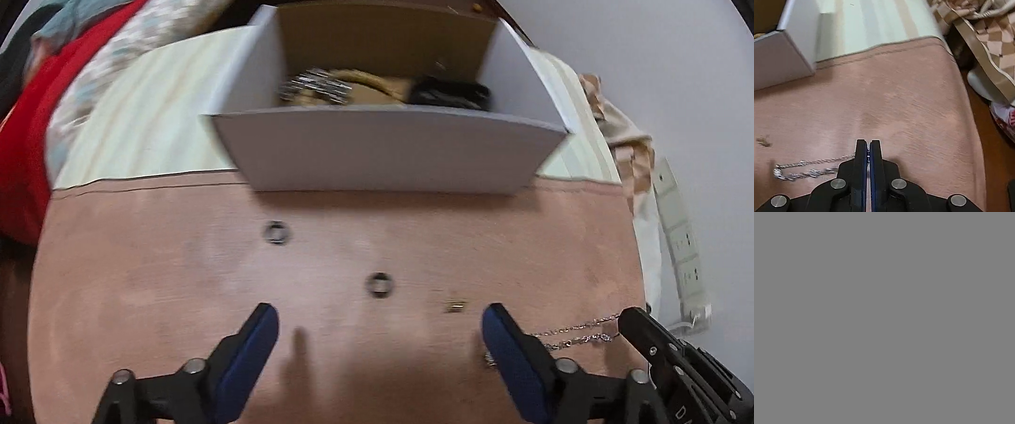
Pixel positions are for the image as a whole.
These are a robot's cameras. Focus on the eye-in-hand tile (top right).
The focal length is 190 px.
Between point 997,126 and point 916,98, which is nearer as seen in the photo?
point 916,98

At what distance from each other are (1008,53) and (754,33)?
625 millimetres

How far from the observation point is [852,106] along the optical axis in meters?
0.174

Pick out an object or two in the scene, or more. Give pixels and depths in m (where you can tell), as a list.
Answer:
- silver chain necklace [813,173]
- box [754,69]: 0.167 m
- checkered cloth [993,25]: 0.514 m
- striped pale mattress [869,16]: 0.225 m

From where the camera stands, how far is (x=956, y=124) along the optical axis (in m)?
0.156

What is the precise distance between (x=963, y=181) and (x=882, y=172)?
0.084 m

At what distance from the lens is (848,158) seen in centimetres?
15.4

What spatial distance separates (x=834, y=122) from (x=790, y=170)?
0.203ft

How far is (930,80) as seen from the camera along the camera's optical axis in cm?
17.6

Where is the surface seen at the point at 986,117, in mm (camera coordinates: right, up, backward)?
(351, -43, -586)

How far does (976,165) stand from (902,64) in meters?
0.122

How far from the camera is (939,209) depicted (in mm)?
69

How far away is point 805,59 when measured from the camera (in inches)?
6.96

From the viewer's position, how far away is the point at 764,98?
0.193 m

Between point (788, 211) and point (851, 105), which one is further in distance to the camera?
point (851, 105)

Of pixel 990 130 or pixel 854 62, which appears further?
pixel 990 130

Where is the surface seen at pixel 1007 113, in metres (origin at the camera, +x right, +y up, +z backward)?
(0.355, -0.027, -0.467)

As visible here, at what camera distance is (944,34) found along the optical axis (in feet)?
1.798
